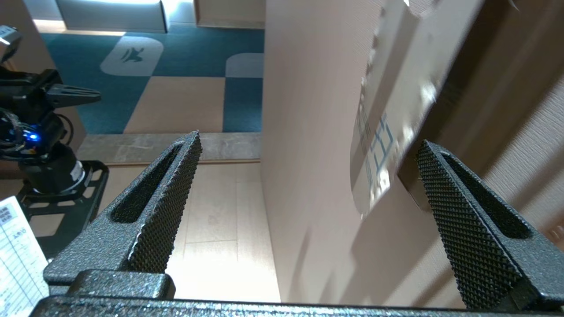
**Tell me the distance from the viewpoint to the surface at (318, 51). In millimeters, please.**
around 418 millimeters

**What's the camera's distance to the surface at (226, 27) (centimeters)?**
around 276.0 centimeters

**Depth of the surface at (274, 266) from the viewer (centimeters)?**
around 102.6 centimeters

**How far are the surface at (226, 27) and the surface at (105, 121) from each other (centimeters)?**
around 163.8 centimeters

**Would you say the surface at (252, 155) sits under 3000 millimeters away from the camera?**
yes

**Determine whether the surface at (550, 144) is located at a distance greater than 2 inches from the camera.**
yes

